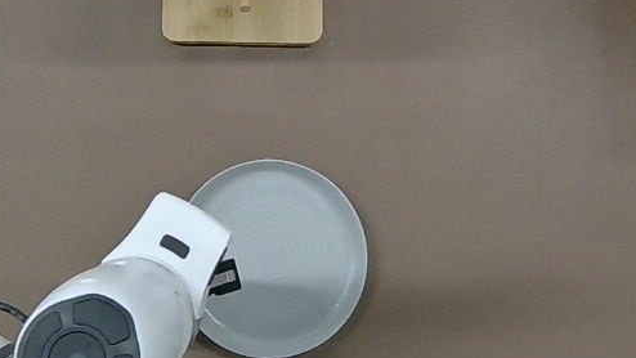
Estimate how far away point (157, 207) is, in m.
0.649
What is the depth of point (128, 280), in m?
0.543
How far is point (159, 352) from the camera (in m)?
0.525
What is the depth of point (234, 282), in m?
0.759
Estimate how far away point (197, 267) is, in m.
0.638
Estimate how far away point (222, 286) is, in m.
0.766
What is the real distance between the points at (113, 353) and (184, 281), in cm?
14.2
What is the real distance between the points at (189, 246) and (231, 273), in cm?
12.6
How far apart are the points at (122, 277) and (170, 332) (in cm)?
4.6
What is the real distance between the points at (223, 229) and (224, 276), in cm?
11.8
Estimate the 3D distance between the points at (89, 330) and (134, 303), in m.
0.033
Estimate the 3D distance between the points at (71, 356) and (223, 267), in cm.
27.3
